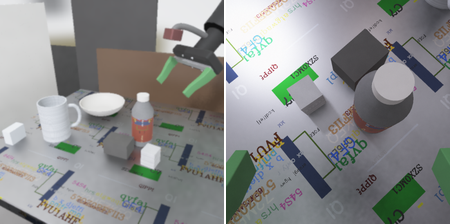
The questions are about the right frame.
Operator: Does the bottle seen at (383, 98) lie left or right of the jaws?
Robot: right
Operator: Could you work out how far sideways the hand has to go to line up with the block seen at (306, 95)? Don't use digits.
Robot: left by five centimetres
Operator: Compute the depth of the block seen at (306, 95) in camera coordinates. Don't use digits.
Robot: twenty-four centimetres
